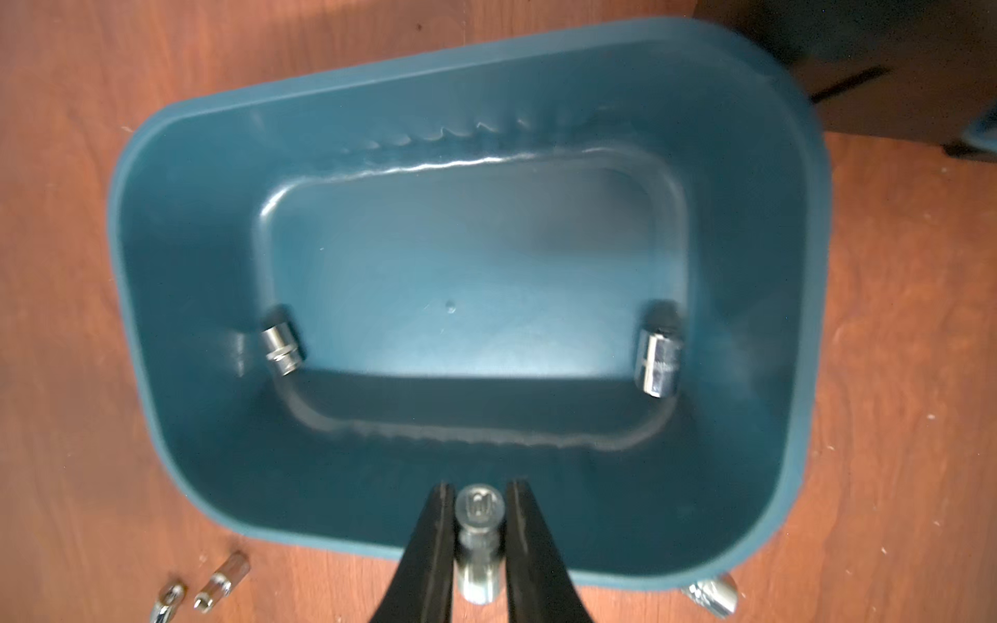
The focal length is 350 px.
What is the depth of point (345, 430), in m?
0.202
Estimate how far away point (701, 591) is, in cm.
16.6
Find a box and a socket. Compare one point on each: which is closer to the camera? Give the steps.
Box: at (178, 302), depth ≈ 16.3 cm
Socket: at (480, 509), depth ≈ 8.2 cm
Depths: 8.2 < 16.3
Closer: socket
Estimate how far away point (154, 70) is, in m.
0.191
